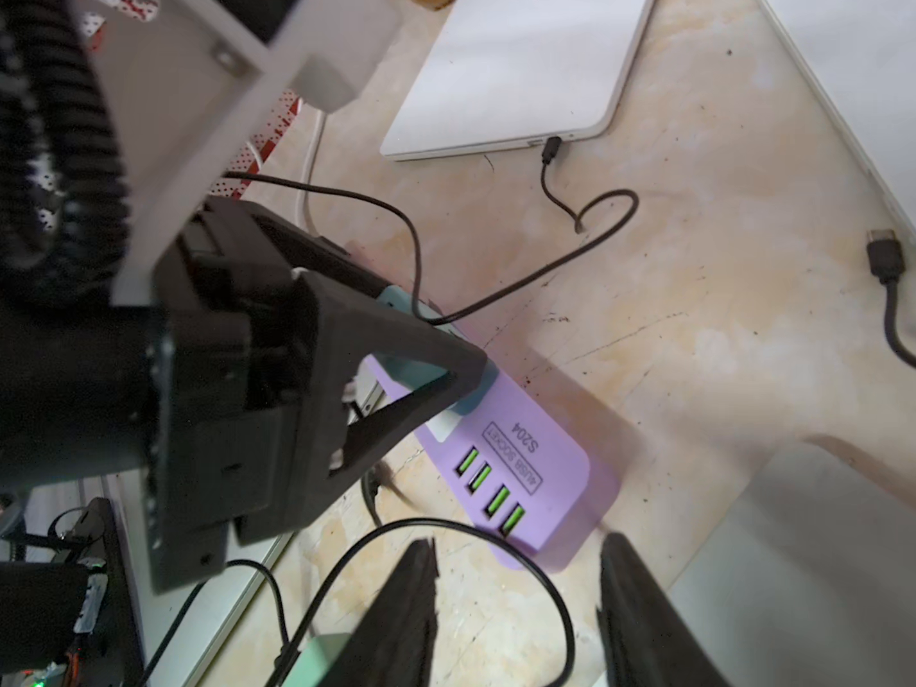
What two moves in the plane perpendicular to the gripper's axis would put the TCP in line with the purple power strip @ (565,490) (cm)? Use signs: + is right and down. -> 1.8, 2.9
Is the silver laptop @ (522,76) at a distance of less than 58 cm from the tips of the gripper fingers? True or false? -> true
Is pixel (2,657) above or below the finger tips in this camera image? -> below
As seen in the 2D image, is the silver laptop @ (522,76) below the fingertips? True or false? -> false
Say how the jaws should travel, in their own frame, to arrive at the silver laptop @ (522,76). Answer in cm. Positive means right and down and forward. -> 0.5, -10.0, 28.6
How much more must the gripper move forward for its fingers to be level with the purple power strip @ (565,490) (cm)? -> 5.1
